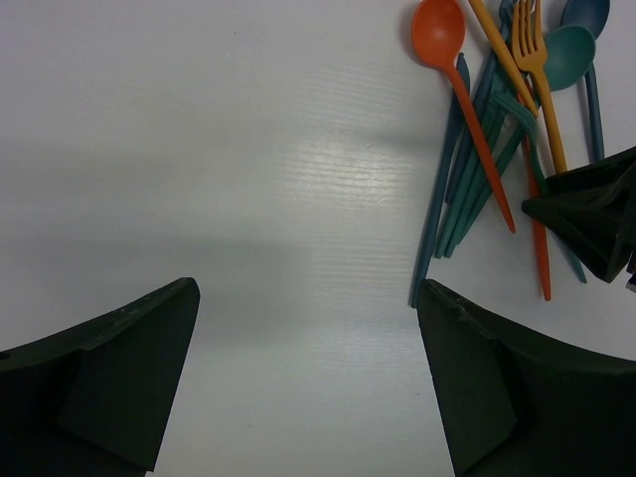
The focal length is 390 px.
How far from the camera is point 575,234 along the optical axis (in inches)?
10.36

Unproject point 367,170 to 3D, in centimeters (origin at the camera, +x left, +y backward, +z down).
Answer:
(-3.3, -27.4, -5.2)

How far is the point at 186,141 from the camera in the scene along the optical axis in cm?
24.9

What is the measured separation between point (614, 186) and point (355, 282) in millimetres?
163

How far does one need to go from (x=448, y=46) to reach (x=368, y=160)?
95mm

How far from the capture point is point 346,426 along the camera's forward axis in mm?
299

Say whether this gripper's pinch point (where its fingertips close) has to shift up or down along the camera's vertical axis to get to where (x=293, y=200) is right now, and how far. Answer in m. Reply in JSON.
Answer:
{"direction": "up", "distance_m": 0.046}

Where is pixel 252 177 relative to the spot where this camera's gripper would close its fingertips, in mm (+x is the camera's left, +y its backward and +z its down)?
(39, -110, -61)

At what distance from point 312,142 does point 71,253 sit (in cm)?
17.2

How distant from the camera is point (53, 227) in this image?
0.789 ft

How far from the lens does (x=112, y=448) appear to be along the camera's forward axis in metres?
0.090

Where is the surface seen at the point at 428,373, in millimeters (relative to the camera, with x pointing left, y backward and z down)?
(-86, -306, 102)

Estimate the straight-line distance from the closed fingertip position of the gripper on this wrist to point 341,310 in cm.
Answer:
14.1

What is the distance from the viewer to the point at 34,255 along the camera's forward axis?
24.1 cm

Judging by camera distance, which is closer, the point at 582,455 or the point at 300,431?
the point at 582,455

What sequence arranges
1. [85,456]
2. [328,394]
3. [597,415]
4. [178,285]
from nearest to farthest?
1. [597,415]
2. [85,456]
3. [178,285]
4. [328,394]

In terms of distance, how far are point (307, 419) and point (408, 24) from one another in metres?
0.294

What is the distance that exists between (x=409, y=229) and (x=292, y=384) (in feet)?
0.470

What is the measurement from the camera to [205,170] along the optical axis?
253 mm

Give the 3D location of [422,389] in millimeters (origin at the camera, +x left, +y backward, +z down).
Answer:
(-81, -307, 115)

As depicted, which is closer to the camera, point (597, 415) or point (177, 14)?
point (597, 415)

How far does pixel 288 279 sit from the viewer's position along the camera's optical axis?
0.274m

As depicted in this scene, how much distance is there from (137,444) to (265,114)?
20.7cm

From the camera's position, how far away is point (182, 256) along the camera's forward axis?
258 millimetres

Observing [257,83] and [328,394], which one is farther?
[328,394]

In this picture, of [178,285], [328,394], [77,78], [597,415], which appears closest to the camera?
[597,415]

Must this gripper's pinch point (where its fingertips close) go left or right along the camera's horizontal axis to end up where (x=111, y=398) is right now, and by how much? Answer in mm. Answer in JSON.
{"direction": "left", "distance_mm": 43}
